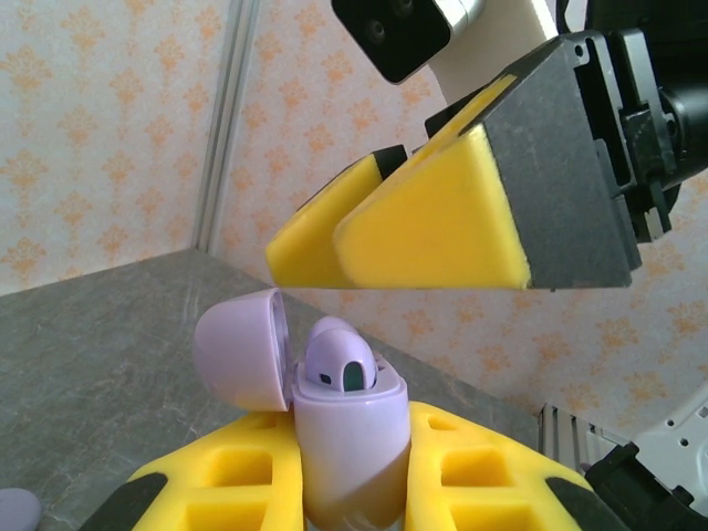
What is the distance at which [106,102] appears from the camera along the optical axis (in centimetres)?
62.9

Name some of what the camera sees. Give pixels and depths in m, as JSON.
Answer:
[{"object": "lilac plastic charging case", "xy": [345, 444], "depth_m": 0.067}, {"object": "purple stemmed earbud", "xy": [337, 358], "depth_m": 0.072}]

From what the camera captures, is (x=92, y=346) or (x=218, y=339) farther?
(x=92, y=346)

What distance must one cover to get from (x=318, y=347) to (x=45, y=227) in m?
0.70

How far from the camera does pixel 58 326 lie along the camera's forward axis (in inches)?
21.48

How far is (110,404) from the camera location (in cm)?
45.9

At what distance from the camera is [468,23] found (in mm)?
147

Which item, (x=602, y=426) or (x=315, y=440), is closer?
(x=315, y=440)

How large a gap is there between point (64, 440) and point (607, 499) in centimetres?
49.3

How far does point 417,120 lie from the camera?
70.3cm

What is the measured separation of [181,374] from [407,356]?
36.2 centimetres

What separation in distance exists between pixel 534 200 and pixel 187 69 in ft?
2.56

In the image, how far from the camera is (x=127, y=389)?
1.588ft

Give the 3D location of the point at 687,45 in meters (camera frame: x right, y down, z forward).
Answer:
(0.125, -0.081, 0.159)

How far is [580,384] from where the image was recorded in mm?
687

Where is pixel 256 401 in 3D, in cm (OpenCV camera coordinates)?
(-1.5, 2.2, 7.2)

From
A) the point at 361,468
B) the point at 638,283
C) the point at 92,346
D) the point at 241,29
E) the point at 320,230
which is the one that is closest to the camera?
the point at 361,468

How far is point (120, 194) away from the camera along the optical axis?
71.1 cm
